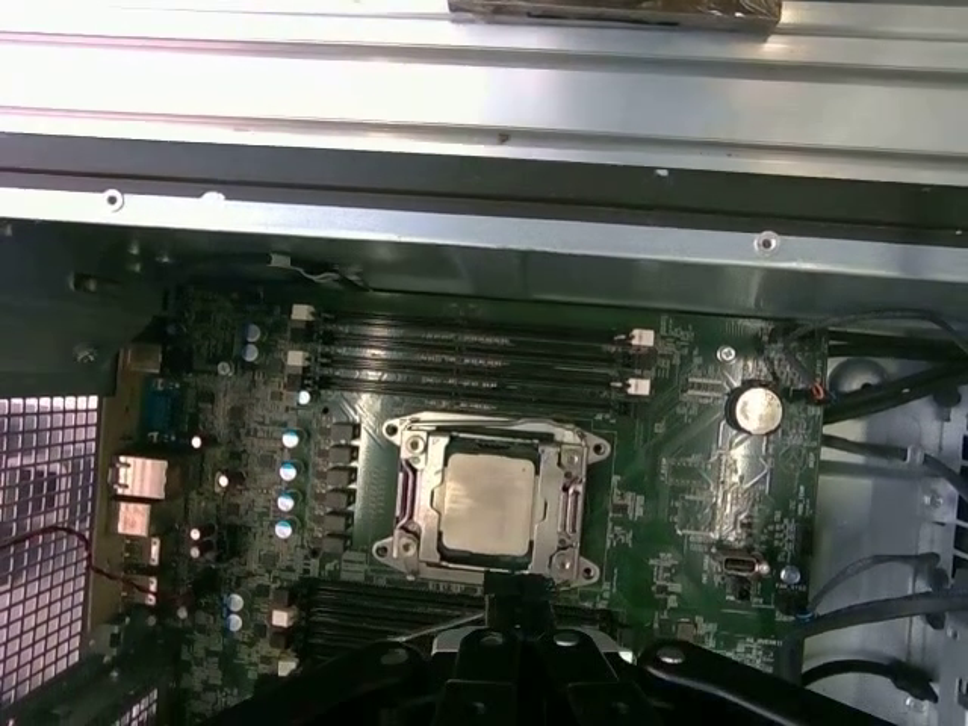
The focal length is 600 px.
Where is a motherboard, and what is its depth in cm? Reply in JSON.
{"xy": [374, 449], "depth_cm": 27.9}
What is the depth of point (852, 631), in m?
0.275
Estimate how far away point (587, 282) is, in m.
0.215
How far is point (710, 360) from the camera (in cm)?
26.8
